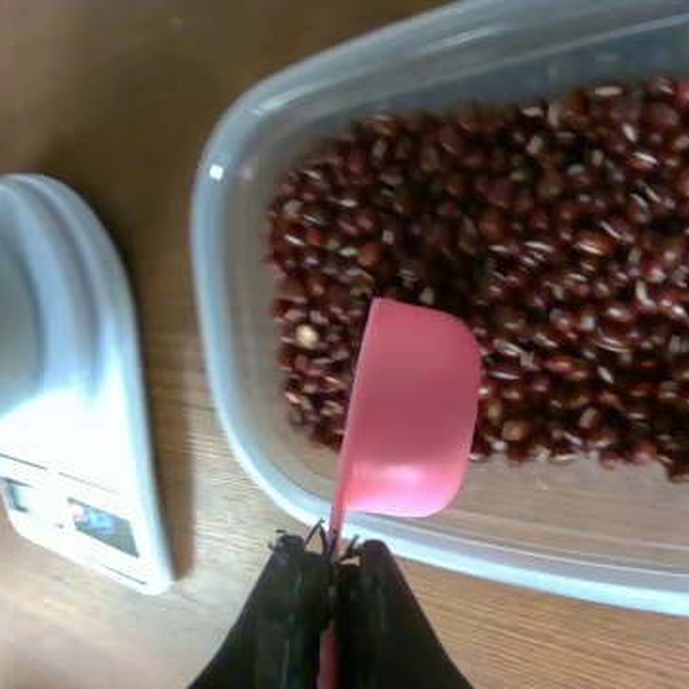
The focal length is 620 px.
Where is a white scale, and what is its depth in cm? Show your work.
Position in the image: (71, 460)
Endpoints: (24, 174), (94, 568)
Size in the image = √((94 − 24)² + (568 − 174)²) = 400 px
Physical size ≈ 22.1 cm
Depth = focal length × physical size ÷ size in the image = 620 × 22.1 ÷ 400 = 34.3 cm
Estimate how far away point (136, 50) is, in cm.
28.7
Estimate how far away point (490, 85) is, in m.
0.139
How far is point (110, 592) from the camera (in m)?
0.383
